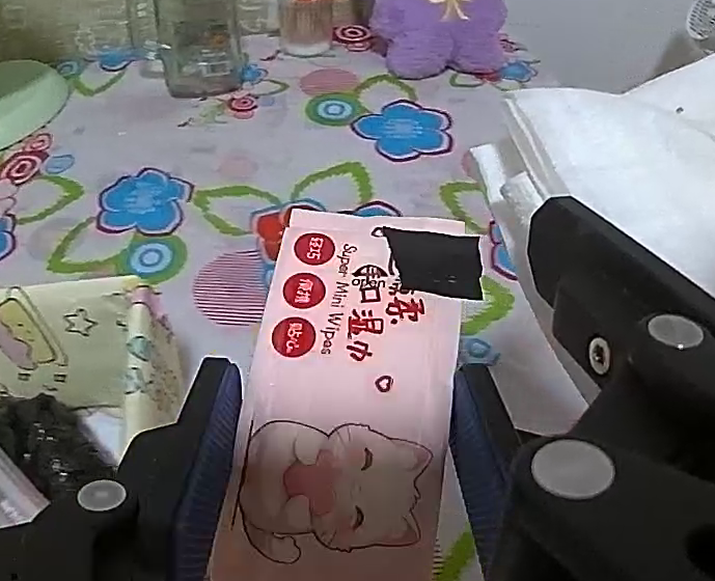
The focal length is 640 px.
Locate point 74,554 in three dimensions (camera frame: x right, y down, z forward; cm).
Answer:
(-3.4, 3.3, 6.8)

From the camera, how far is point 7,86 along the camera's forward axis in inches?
21.48

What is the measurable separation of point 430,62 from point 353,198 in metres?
0.20

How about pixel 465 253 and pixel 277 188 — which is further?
pixel 277 188

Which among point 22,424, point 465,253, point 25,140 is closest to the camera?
point 465,253

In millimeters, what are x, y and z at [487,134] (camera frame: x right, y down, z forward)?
(109, -129, 515)

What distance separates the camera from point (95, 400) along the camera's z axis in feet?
0.96

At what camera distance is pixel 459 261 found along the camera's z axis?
0.445 ft

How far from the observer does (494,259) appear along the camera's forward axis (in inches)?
16.15

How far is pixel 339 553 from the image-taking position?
0.11 m

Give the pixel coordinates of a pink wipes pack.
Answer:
(342, 441)

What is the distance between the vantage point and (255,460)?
117 mm

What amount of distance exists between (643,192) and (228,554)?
3.96 inches

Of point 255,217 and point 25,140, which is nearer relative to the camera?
point 255,217

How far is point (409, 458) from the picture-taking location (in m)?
0.12

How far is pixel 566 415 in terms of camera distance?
32.7 centimetres

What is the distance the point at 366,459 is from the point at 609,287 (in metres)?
0.06
